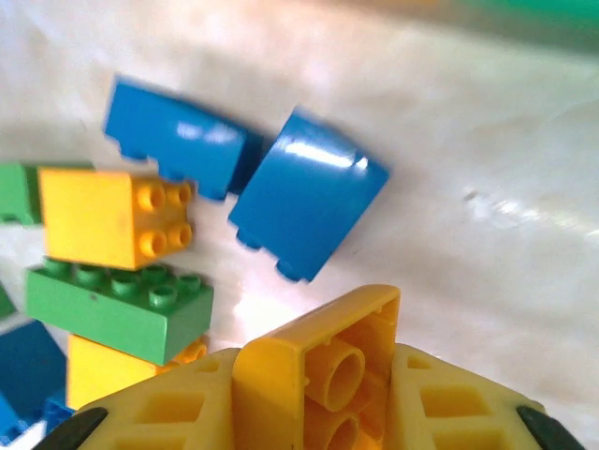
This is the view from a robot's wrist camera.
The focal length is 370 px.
- From this photo, how wide is the yellow lego at pixel <110, 219>? Roughly is fine.
- 0.03 meters
- Quick check: how far is the green brick at pixel <146, 313> from the yellow lego at pixel <110, 219>? Roughly is fine.
- 0.03 meters
